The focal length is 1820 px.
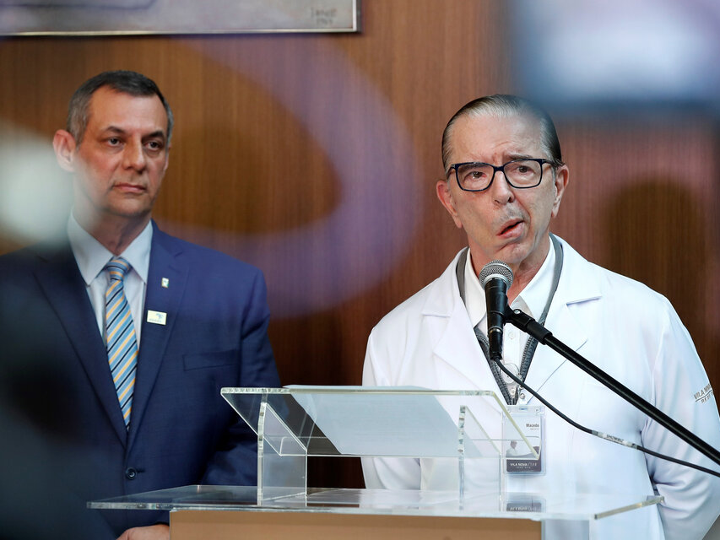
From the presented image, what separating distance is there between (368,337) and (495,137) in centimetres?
109

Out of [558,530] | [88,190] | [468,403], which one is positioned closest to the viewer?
[468,403]

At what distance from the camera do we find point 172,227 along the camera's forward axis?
615cm

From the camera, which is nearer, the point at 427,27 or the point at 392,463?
the point at 392,463

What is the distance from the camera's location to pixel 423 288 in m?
5.74

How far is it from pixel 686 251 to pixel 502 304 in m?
2.63

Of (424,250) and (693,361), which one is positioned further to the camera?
(424,250)

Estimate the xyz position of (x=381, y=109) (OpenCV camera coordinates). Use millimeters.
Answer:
(73, -533, 6043)

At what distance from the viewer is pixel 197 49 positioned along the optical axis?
621cm

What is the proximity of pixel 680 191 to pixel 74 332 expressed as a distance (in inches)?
77.0

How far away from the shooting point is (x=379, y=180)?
6.01 m

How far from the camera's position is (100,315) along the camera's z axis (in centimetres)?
578

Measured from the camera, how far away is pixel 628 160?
5.80m

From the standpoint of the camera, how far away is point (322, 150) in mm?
6089

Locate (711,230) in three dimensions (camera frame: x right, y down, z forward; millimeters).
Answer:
(1095, -122, 5697)

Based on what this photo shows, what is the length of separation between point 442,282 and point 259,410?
6.28ft

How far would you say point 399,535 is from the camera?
309 centimetres

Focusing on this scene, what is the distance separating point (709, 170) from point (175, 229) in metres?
1.78

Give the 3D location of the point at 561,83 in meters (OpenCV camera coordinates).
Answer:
(0.65, -0.60, 5.86)

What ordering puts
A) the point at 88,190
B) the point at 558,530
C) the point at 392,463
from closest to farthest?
1. the point at 558,530
2. the point at 392,463
3. the point at 88,190

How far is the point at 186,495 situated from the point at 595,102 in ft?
9.17

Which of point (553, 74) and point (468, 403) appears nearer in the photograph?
point (468, 403)

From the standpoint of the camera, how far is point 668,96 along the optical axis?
18.9ft
